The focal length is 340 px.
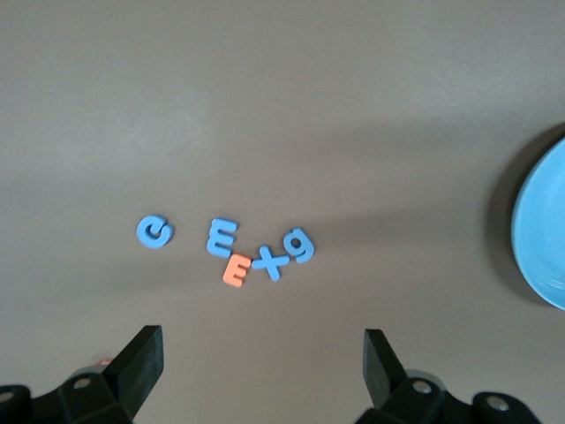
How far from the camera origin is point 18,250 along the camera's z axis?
1.131ft

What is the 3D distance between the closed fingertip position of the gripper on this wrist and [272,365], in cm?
23.6

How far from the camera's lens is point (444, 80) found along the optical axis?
312 millimetres

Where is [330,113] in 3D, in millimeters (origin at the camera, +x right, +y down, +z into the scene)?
(42, -95, 318)

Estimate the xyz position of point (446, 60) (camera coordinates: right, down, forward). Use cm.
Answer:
(14.6, -14.1, 30.9)

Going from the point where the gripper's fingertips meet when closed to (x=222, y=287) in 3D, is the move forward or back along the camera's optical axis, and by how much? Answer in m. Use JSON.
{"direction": "forward", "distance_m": 0.191}

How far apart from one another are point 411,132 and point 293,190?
0.409ft

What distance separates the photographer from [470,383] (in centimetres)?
38.5

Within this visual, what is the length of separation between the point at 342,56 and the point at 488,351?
348mm

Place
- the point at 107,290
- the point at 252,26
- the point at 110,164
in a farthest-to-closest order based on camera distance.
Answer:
the point at 107,290 → the point at 110,164 → the point at 252,26

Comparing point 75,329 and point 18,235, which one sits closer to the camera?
point 18,235

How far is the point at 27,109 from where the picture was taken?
31.5cm

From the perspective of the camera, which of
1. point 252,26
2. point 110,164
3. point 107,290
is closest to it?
point 252,26

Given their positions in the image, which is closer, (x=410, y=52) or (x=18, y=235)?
(x=410, y=52)

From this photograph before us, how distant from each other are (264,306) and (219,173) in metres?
0.146

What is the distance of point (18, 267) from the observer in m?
0.349

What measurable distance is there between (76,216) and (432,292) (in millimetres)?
372

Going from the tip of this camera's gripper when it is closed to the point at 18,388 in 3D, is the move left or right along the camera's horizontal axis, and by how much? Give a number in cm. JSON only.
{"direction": "left", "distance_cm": 7.0}

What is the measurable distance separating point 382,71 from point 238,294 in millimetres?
259

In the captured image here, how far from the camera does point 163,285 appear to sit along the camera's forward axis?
1.164ft

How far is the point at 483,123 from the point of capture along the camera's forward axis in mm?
321

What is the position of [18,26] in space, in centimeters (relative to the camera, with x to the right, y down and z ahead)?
(-23.4, -16.7, 29.9)

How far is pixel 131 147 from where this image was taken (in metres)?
0.324

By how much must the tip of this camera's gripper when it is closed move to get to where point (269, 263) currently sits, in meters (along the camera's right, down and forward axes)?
(-0.005, -0.014, 0.178)

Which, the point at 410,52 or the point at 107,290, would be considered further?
the point at 107,290

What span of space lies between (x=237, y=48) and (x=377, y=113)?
0.140 metres

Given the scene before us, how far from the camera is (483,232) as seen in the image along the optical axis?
13.59 inches
